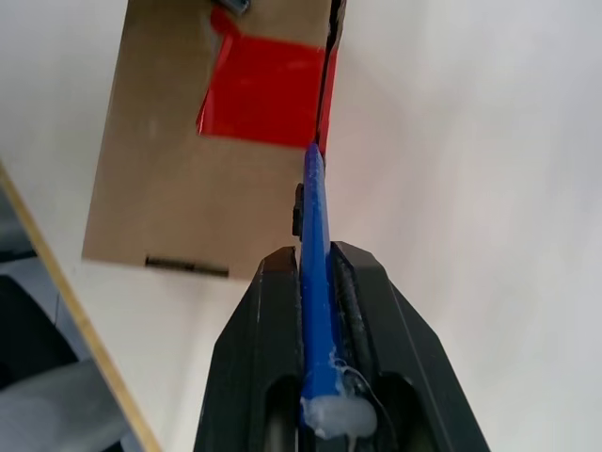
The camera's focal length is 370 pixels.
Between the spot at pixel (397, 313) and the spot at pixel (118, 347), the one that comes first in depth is the spot at pixel (397, 313).
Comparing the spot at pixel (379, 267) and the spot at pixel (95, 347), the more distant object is the spot at pixel (95, 347).
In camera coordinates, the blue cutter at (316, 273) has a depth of 2.9 in.
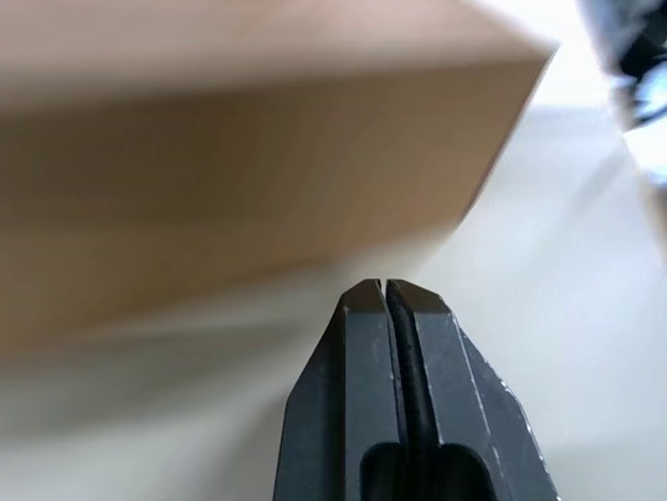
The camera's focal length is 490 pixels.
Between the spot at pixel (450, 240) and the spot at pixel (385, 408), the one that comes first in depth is the spot at pixel (385, 408).
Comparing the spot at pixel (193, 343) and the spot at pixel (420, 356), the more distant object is the spot at pixel (193, 343).
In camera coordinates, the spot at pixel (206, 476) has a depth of 3.3 in.
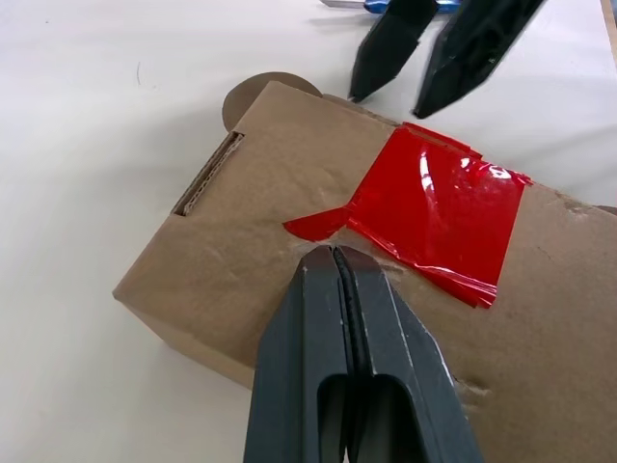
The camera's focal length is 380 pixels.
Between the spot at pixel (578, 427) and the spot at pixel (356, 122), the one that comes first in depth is the spot at pixel (578, 427).
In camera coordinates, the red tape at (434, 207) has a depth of 4.5 in.
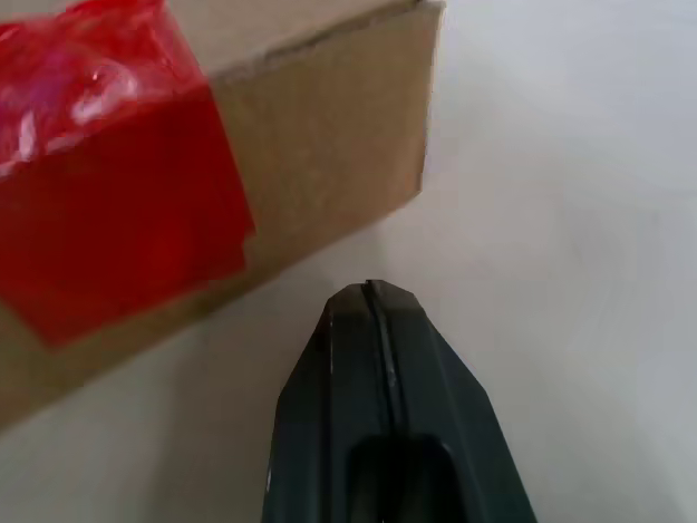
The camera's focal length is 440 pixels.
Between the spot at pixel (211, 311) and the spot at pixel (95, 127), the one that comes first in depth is the spot at pixel (95, 127).
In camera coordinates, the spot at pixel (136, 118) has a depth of 2.5 in.
